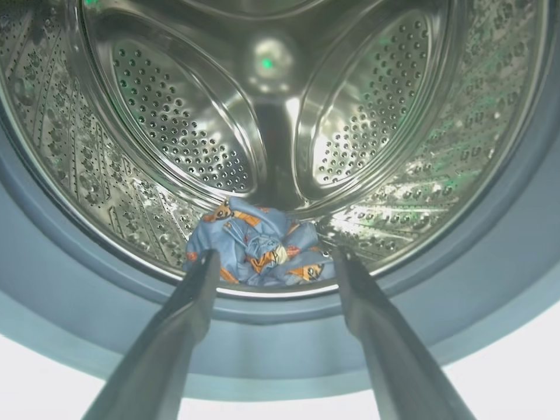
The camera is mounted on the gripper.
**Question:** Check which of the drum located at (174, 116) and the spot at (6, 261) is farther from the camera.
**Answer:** drum located at (174, 116)

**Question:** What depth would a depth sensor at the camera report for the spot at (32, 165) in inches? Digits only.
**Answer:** 6.7

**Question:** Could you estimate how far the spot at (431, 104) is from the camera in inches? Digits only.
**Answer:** 16.1

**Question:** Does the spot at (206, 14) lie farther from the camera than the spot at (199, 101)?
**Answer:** No

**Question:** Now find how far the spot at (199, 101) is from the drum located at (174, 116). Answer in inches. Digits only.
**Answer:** 1.6

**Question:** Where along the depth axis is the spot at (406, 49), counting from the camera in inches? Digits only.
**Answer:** 15.6

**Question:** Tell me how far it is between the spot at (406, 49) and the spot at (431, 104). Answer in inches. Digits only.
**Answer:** 3.3

